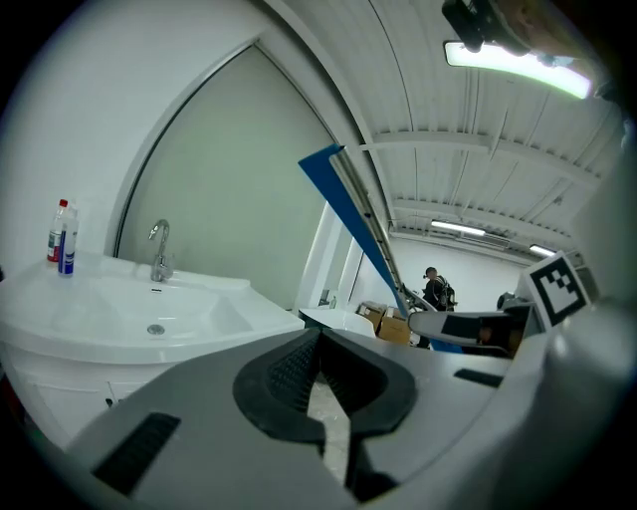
Report the depth value at the spot at column 457, row 242. Roughly is fine. Say it as you would aloud.
Three hundred twenty-six centimetres
Range to the squeegee at column 358, row 230? Roughly is fine. Say it as you would aloud.
Nine centimetres
Check whether the distance from the camera to the spot at column 279, row 213 is below 90 centimetres.
No
